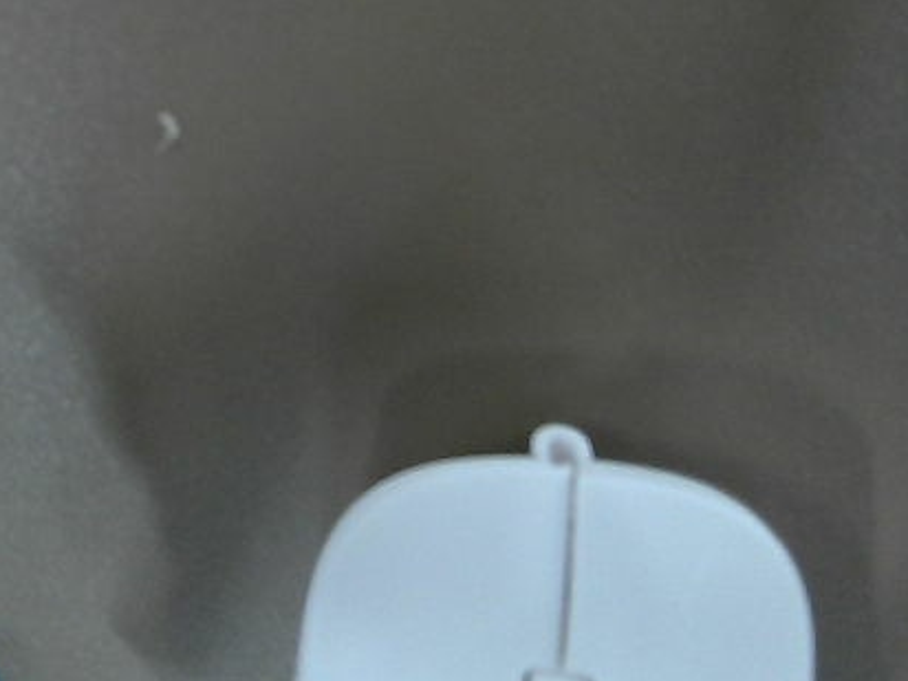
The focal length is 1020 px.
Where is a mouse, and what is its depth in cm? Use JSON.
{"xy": [543, 593], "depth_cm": 12.0}
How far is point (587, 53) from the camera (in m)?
0.099
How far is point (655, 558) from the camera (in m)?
0.117
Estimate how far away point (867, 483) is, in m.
0.125
